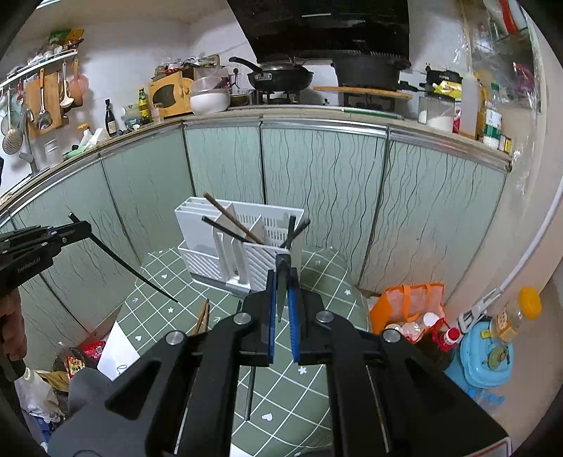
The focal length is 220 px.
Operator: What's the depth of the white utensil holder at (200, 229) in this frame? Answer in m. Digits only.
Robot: 0.384
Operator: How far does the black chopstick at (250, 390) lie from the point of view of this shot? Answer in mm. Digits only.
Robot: 271
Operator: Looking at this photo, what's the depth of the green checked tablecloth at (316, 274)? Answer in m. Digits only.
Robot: 0.490
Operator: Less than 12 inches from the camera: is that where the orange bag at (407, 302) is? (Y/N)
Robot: N
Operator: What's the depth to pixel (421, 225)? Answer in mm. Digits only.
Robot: 617
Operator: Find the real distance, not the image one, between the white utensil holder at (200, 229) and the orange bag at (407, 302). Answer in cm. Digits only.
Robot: 65.1
